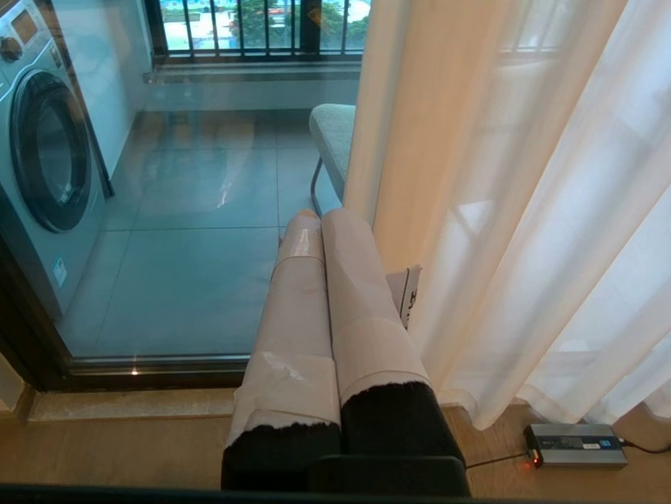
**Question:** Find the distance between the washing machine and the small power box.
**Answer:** 1.462 m

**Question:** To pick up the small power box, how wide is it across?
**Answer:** 0.105 m

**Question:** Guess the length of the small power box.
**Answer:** 0.240 m

